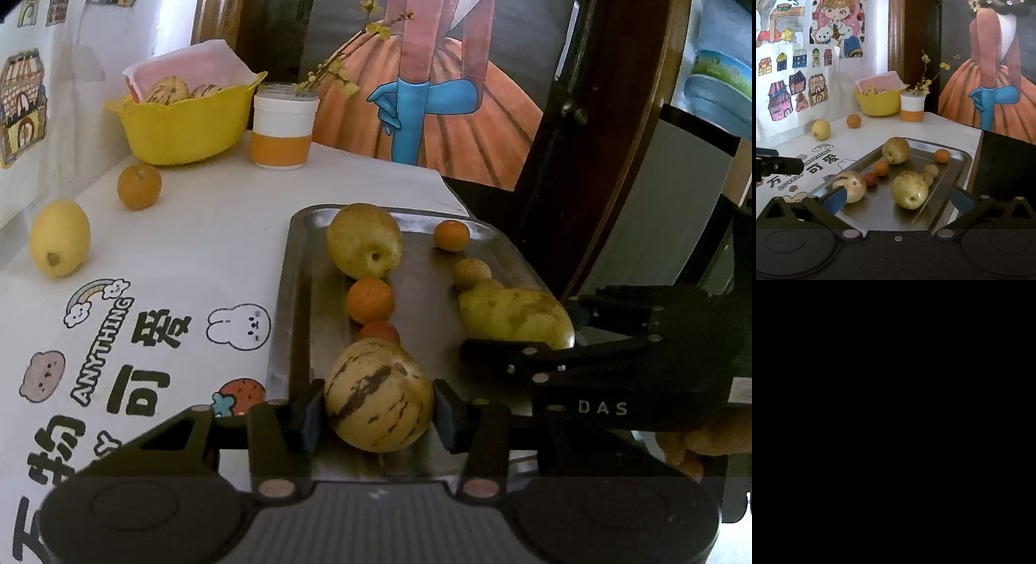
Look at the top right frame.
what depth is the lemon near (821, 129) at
0.402 metres
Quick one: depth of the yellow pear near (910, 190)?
0.193 metres
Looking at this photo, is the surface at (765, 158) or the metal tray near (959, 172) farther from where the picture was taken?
The metal tray near (959, 172)
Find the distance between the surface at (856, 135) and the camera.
0.458 metres
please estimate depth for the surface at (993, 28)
0.505 metres
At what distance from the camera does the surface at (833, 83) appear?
0.519 metres
